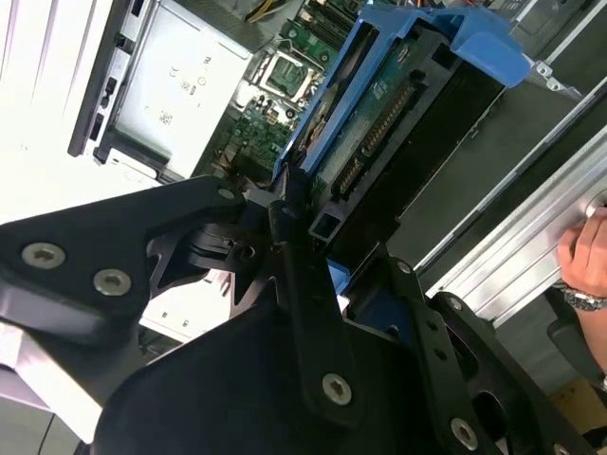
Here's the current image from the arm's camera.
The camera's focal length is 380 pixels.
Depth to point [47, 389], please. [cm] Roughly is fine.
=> Estimated at 6 centimetres.
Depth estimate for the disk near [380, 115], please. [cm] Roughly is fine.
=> 11 centimetres or so.
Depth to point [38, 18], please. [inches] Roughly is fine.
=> The camera is 17 inches from point [38, 18].
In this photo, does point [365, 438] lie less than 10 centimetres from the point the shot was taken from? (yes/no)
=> Yes
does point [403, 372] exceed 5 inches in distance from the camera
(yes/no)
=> No
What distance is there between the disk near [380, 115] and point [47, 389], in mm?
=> It's about 103 millimetres.
